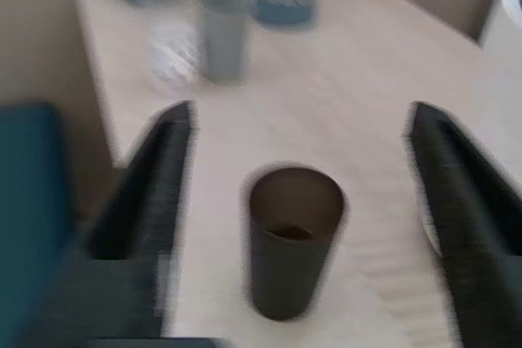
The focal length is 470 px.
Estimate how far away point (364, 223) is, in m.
0.485
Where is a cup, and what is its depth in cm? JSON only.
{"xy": [292, 242], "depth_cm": 32.0}
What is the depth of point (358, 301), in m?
0.409
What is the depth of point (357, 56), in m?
0.788
